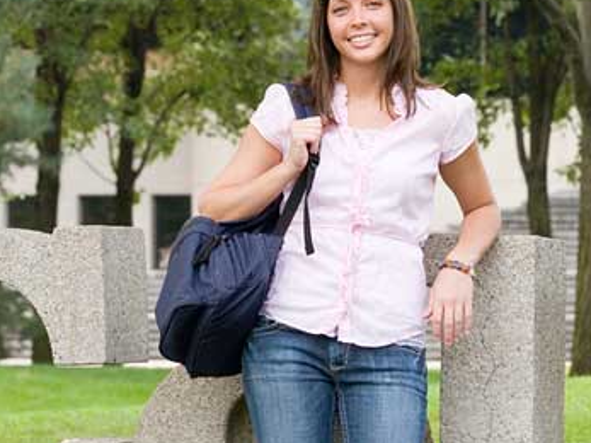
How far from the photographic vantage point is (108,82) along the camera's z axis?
2508 centimetres

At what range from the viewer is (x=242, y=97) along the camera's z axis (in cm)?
2422

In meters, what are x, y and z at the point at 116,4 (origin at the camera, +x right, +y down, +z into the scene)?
(-2.07, -2.51, 22.81)

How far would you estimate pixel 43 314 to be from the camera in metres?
5.78

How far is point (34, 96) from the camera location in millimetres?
25275

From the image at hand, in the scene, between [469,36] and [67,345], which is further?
[469,36]

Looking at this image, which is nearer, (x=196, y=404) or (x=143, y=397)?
(x=196, y=404)

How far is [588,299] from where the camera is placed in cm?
1693

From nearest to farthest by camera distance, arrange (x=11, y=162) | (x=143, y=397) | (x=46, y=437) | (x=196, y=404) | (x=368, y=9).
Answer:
(x=368, y=9) < (x=196, y=404) < (x=46, y=437) < (x=143, y=397) < (x=11, y=162)

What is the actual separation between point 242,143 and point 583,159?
12137 millimetres

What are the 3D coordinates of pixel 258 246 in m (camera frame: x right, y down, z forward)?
(-0.09, 0.06, 4.76)

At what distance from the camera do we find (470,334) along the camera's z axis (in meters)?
5.59

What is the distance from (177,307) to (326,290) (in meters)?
0.40

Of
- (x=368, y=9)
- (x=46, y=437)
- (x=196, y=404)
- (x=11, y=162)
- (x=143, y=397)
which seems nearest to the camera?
(x=368, y=9)

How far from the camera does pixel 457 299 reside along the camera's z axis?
4.90 meters

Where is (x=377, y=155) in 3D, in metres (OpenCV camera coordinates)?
(0.20, -0.16, 4.81)

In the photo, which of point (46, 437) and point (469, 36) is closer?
point (46, 437)

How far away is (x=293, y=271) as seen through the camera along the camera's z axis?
4.76 meters

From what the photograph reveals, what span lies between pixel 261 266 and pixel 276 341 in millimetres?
184

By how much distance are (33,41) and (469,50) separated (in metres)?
7.69

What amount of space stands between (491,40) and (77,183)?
17.1 metres

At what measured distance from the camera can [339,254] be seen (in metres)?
4.73

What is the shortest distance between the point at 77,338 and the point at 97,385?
1579 cm
